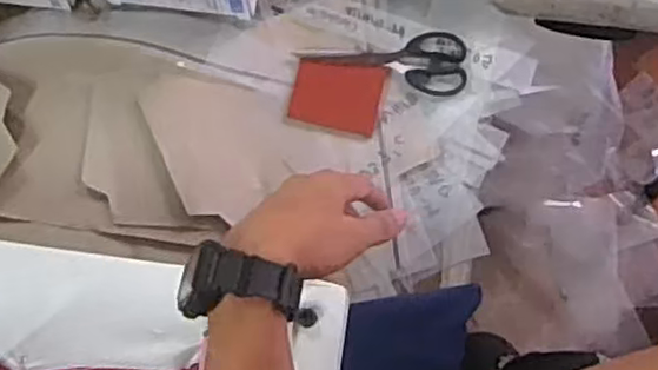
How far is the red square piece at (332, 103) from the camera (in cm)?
82.5
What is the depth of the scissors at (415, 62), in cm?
83.8
